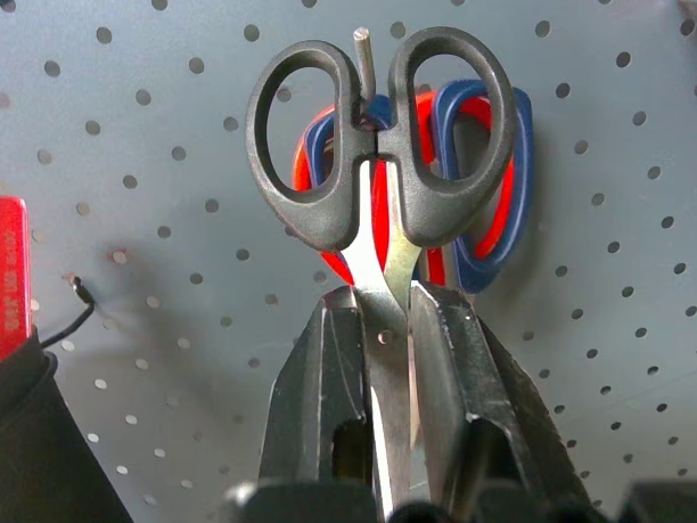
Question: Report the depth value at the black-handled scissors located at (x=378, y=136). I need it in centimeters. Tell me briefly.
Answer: It's roughly 9.8 centimetres from the lens.

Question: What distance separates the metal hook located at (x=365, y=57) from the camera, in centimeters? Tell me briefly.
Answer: Approximately 10.5 centimetres.

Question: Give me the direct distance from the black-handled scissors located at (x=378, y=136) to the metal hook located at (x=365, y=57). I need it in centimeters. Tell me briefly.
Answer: I'd say 2.2 centimetres.

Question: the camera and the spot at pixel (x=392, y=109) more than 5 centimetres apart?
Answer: Yes

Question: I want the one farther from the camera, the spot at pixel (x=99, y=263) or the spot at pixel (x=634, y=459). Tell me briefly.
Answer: Probably the spot at pixel (x=634, y=459).

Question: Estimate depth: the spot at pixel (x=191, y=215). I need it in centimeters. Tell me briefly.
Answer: Roughly 20.3 centimetres from the viewpoint.

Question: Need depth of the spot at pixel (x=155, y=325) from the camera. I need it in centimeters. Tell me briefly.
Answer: Its depth is about 22.2 centimetres.

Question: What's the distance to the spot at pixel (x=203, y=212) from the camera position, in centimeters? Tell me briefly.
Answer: Depth: 20.2 centimetres.

